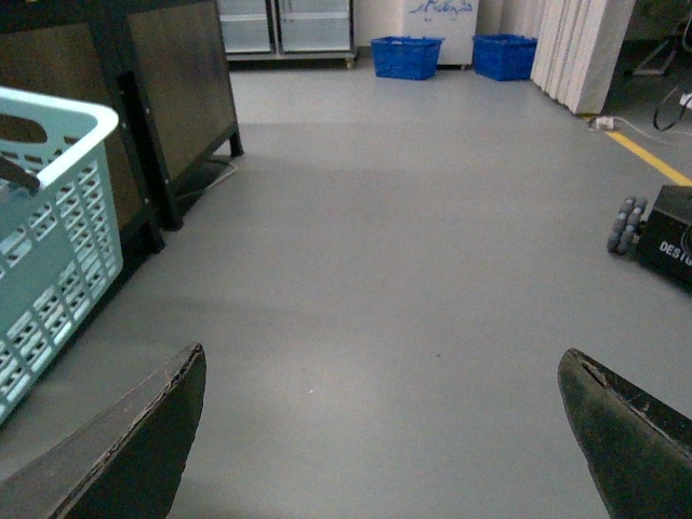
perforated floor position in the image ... not in frame
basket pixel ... <53, 249>
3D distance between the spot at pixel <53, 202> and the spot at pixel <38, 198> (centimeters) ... 2
